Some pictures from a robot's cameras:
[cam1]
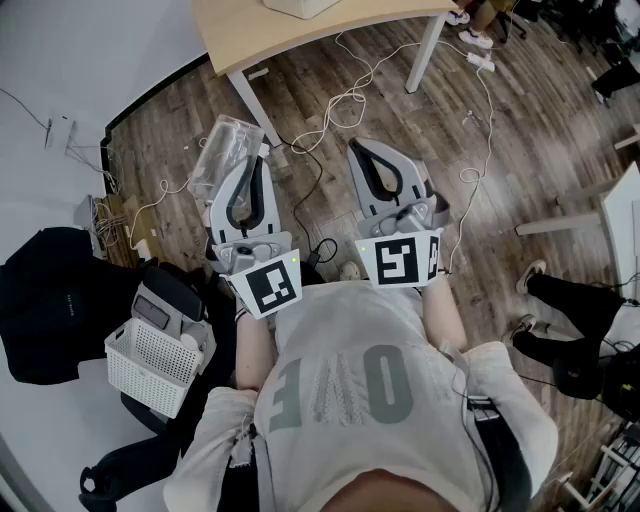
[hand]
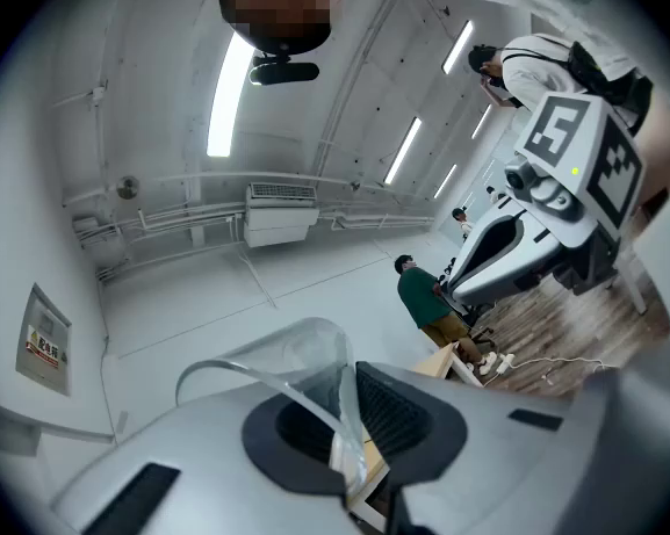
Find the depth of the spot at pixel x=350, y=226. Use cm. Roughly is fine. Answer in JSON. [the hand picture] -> {"answer_cm": 302}
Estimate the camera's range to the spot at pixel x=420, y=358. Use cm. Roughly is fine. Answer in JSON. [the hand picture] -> {"answer_cm": 198}
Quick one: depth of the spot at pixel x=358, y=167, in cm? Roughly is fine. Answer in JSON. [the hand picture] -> {"answer_cm": 325}
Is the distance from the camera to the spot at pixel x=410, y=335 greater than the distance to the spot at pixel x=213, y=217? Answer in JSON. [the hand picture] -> {"answer": true}
